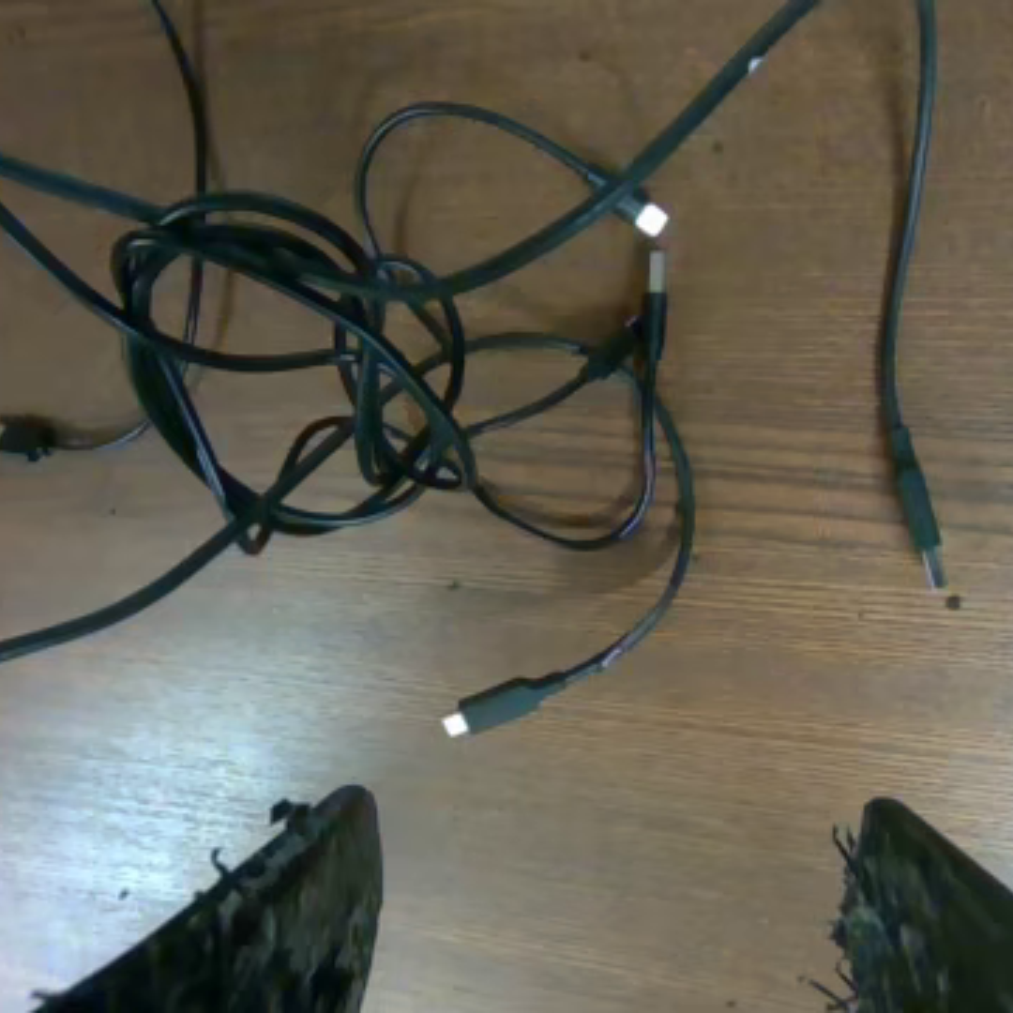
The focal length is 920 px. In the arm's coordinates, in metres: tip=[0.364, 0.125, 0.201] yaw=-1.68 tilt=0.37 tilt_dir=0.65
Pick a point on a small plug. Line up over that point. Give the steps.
Small plug: pixel (18, 437)
Spot straight below the gripper: (798, 513)
Error right in the picture ≈ -0.309 m
Error up in the picture ≈ 0.016 m
Picture right, in the arm's axes = (cos(yaw), sin(yaw)) = (cos(-1.68), sin(-1.68)) = (-0.109, -0.994)
Picture up, in the arm's axes = (-sin(yaw), cos(yaw)) = (0.994, -0.109)
Move = error right × picture right + error up × picture up = -0.309 × (-0.109, -0.994) + 0.016 × (0.994, -0.109) = (0.050, 0.305) m
New position = tip + move = (0.364, 0.125) + (0.050, 0.305) = (0.414, 0.430) m
Distance to move = √(0.050² + 0.305²) = 0.309 m
Lined up before the move (within 0.02 m)? 0.309 ≥ 0.02, so no
